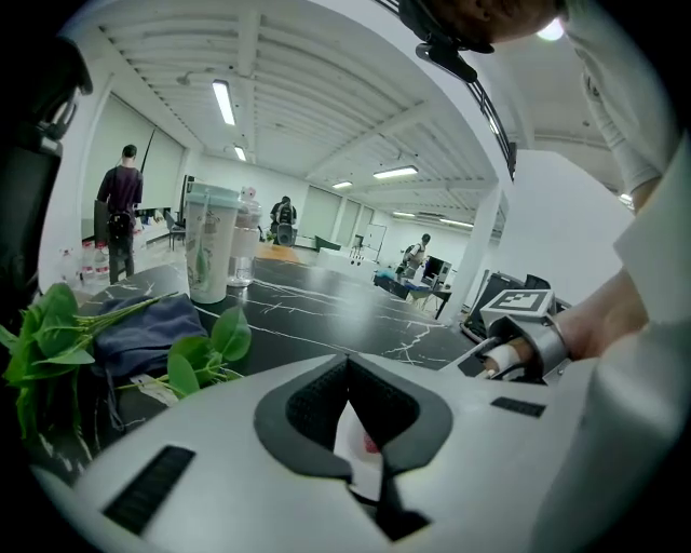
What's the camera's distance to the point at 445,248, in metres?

5.33 m.

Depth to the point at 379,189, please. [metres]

4.79 m.

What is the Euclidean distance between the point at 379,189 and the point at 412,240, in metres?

2.46 m.

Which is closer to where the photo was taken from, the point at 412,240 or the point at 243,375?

The point at 243,375.

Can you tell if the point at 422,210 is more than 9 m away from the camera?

Nope.

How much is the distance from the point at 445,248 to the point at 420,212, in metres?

1.60 m.

